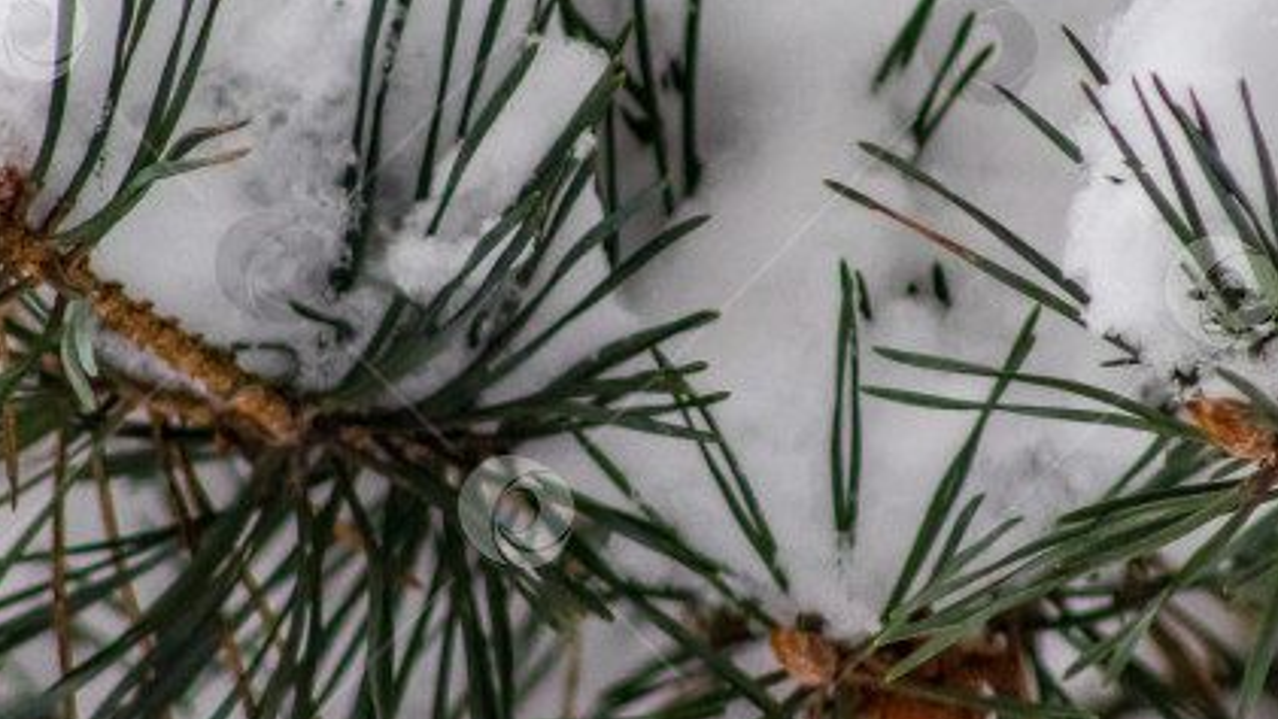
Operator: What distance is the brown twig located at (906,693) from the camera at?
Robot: About 32.0 cm.
